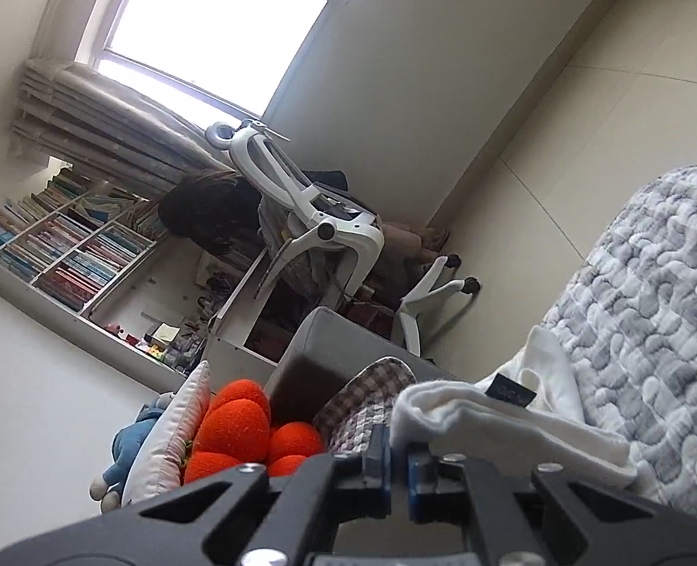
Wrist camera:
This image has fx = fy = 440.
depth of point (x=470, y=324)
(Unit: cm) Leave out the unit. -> 142.7
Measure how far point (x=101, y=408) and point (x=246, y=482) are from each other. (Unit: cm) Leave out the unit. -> 151.2
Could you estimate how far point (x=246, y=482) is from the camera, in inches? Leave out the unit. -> 3.2
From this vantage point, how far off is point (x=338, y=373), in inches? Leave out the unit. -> 31.3
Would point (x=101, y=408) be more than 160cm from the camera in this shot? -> No.
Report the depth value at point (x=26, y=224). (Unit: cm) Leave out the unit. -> 160.0
